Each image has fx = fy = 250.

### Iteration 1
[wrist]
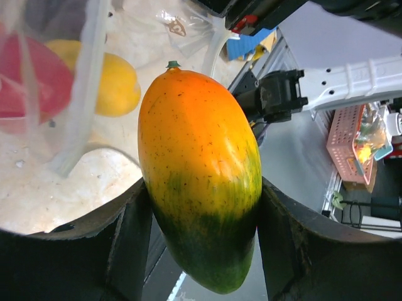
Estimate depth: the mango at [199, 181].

about 9.6 cm

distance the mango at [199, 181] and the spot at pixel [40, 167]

about 27.2 cm


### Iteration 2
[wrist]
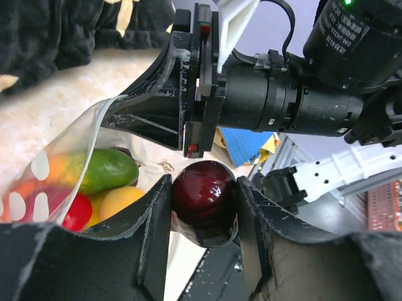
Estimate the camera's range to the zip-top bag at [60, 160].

about 21.3 cm

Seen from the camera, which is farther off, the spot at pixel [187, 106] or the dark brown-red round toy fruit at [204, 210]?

the spot at pixel [187, 106]

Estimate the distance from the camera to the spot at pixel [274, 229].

about 7.1 cm

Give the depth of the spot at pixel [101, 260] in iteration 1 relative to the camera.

about 7.2 cm

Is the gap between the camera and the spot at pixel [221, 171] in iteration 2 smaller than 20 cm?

yes


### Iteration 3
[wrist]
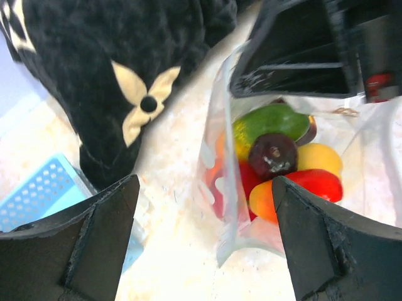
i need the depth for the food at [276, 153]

about 23.0 cm


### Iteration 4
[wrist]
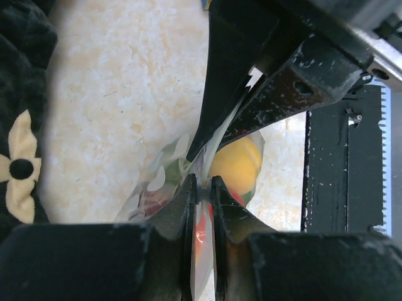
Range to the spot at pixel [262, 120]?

about 11.7 cm

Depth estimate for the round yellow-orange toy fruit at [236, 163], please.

about 21.6 cm

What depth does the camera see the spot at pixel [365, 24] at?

about 7.1 cm

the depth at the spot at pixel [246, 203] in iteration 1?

about 10.3 cm

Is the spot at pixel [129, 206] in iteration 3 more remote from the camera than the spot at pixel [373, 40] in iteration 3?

yes

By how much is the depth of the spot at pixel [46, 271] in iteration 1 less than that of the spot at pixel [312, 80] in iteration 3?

8.6 cm

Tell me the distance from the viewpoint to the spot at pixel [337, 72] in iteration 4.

about 7.5 cm

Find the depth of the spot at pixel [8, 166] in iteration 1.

about 26.8 cm

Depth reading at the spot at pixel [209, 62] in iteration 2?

about 14.4 cm

